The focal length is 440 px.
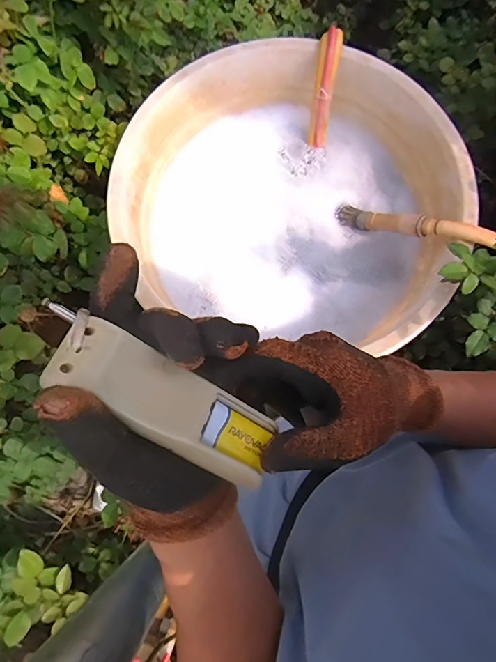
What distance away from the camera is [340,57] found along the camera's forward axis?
1.010m

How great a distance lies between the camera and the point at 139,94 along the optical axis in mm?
1254

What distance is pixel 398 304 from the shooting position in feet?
3.375

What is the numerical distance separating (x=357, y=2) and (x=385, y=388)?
72.75 inches

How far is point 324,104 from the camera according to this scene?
40.21 inches

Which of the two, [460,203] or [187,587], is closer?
[187,587]

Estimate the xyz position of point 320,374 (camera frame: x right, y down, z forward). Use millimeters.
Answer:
(42, 25, 253)

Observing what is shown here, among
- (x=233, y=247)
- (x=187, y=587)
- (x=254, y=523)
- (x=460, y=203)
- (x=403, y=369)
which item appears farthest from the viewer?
(x=233, y=247)

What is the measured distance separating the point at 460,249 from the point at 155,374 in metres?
0.653

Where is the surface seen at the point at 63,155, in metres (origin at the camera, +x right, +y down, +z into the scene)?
(-0.461, -0.439, 1.099)

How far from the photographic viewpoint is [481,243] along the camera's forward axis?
2.827ft

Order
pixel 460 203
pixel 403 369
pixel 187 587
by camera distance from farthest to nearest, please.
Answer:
pixel 460 203
pixel 403 369
pixel 187 587

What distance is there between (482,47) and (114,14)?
3.692 feet

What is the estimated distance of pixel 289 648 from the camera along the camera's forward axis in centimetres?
29.0

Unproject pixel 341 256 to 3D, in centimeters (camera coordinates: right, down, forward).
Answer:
(22.3, -17.8, 104.5)

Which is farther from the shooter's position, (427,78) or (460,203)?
(427,78)

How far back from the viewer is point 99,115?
114.9 centimetres

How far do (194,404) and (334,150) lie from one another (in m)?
1.024

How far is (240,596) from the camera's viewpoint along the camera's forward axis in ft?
0.983

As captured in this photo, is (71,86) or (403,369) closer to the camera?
(403,369)

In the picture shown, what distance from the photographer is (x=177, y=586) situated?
0.891 ft

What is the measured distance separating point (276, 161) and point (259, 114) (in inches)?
5.13

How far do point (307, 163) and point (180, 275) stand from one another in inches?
17.06
